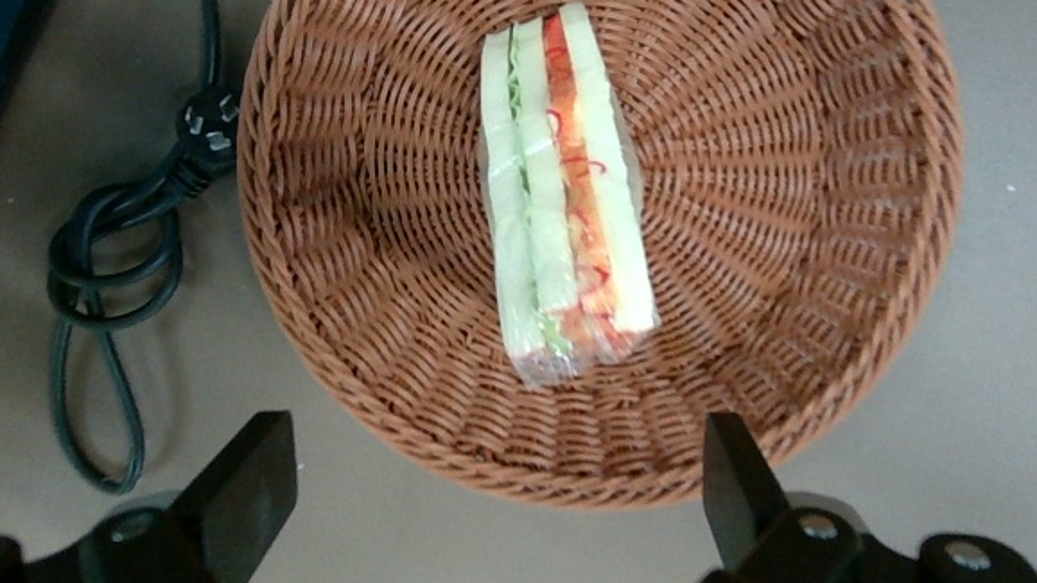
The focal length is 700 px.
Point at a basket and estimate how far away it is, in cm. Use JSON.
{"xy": [788, 119], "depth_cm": 31.2}
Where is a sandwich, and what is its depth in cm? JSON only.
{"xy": [564, 192], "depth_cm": 24.0}
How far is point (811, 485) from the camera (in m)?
0.360
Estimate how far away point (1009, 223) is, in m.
0.335
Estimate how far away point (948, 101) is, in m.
0.269
